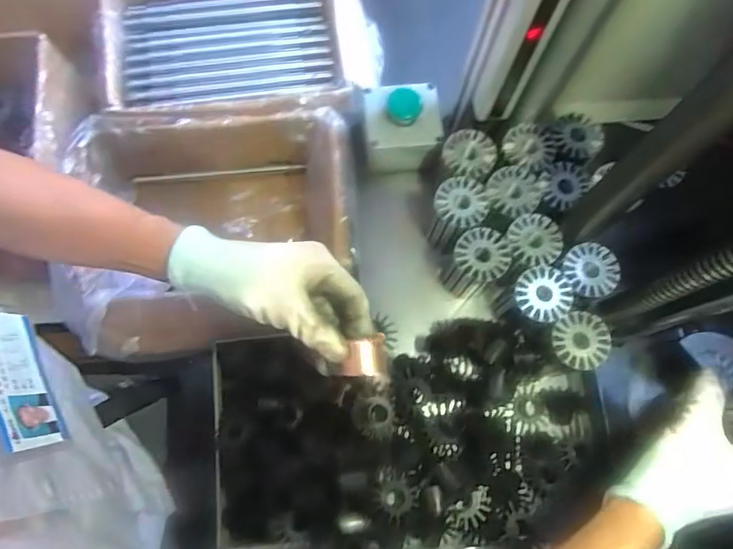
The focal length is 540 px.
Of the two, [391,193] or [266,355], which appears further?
[391,193]

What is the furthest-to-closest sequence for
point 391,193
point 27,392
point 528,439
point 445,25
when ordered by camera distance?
point 445,25 → point 391,193 → point 528,439 → point 27,392

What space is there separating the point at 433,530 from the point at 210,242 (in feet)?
1.042

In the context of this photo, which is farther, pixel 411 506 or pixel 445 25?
pixel 445 25

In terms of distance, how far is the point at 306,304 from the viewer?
15.77 inches

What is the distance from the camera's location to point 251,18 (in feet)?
2.255

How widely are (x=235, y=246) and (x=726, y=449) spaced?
1.310 ft

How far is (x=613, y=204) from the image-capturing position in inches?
17.64

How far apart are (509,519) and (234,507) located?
0.270 m

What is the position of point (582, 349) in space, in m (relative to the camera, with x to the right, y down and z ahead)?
(0.197, 0.068, 0.494)

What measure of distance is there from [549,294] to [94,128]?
0.519 metres

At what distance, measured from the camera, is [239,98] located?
638 mm

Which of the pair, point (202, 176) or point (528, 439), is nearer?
point (528, 439)

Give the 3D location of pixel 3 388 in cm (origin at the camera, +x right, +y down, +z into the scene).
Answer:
(-21.2, 6.7, 31.6)

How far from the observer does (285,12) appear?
27.11 inches

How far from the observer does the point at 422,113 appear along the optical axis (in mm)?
571

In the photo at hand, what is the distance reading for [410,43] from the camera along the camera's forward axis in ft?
5.541

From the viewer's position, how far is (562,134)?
1.820ft

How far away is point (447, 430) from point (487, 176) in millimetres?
251

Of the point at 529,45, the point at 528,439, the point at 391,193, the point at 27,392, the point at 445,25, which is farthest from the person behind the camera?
the point at 445,25

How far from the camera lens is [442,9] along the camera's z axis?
1.593m

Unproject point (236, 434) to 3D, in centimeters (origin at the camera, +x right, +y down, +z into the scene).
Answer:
(-13.4, 16.5, 55.7)

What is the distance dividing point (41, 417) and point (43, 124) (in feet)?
1.193
